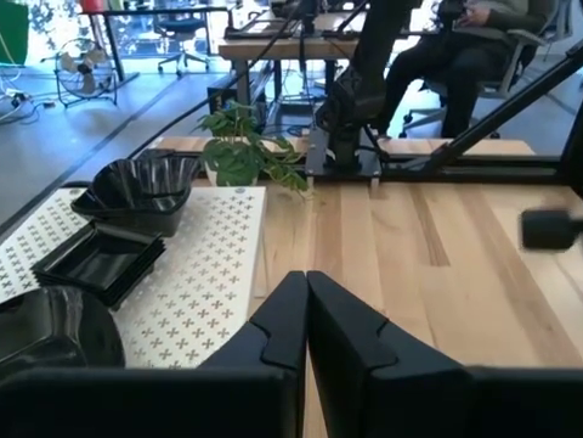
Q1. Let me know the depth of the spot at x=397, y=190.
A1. ~25.7 inches

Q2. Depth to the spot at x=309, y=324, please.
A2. ~3.4 inches

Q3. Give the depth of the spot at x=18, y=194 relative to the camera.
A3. ~92.5 inches

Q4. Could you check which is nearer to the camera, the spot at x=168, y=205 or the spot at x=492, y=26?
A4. The spot at x=168, y=205

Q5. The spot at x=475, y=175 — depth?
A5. ~25.8 inches

